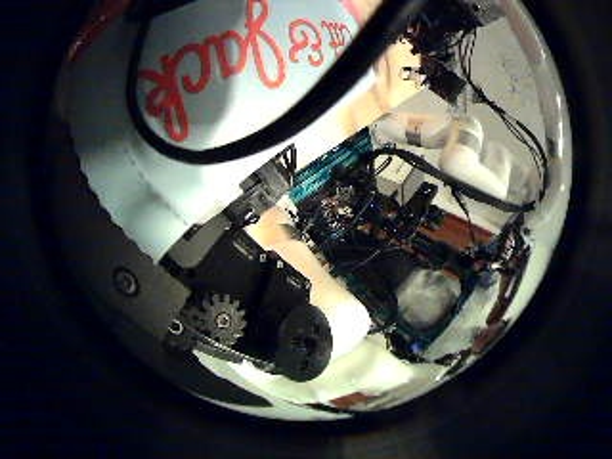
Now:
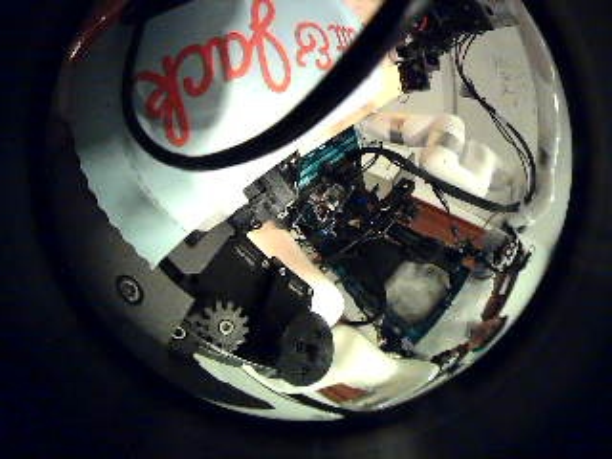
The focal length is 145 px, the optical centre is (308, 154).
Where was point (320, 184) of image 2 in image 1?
[332, 188]
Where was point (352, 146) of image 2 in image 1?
[366, 148]
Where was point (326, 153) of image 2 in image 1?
[339, 156]
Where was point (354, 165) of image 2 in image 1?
[368, 167]
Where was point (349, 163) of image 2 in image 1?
[362, 165]
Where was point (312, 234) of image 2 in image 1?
[323, 241]
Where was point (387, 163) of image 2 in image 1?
[400, 163]
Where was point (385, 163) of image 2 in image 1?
[398, 163]
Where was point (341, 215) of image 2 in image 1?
[350, 219]
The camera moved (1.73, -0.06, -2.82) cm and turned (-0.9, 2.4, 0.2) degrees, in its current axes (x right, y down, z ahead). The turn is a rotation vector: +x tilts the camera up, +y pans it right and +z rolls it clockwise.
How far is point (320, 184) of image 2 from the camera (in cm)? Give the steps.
In image 1: (332, 188)
Lens distortion: small
With the camera's turn undone = (332, 188) rotated by (0.9, -2.4, -0.2) degrees = (326, 185)
Parallax in x = 326 - 320 = 6 px, too small to triangulate
Estimated depth ≈ 46.7 cm
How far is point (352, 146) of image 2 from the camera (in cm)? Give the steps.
In image 1: (366, 148)
Lens distortion: small
With the camera's turn undone = (366, 148) rotated by (0.9, -2.4, -0.2) degrees = (359, 146)
Parallax in x = 359 - 352 = 7 px, too small to triangulate
Estimated depth ≈ 49.7 cm
